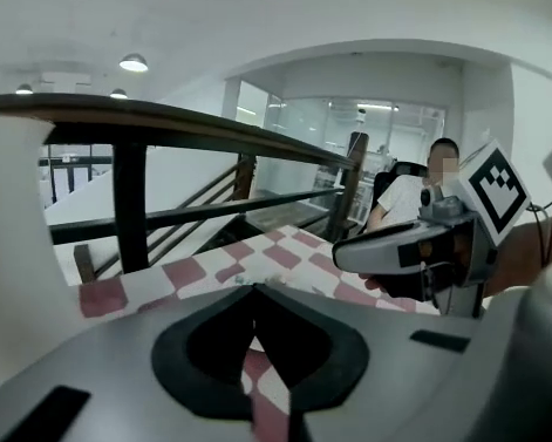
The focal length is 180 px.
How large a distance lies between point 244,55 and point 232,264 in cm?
273.3

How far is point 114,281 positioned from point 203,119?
1.113 ft

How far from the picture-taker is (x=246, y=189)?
2398 millimetres

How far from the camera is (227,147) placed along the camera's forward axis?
38.0cm

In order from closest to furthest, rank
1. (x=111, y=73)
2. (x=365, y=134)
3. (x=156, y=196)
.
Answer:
(x=365, y=134)
(x=156, y=196)
(x=111, y=73)

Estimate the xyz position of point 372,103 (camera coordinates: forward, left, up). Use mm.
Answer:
(2719, -1869, 2092)

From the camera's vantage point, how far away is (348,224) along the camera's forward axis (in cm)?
116.5

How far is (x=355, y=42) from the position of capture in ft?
3.610

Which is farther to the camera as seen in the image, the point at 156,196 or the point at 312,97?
the point at 312,97

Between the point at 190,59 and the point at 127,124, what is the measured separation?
379.4cm

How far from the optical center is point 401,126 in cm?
274.2

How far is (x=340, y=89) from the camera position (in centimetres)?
267.1

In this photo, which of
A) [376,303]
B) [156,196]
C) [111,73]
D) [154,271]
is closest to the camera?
[154,271]

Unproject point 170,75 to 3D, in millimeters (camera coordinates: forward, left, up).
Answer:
(2646, 2241, 3162)

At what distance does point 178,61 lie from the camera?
7.928 feet

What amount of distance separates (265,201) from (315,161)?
14.16 inches

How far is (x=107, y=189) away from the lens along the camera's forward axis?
3.840ft

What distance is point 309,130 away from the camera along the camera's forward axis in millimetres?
3572

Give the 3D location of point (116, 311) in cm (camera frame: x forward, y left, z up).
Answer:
(17.3, 20.6, -13.2)

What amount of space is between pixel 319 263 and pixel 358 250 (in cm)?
27.5

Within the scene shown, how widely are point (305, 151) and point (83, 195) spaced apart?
1843mm

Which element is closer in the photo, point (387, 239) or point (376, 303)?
point (387, 239)

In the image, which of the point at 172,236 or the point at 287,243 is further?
the point at 172,236
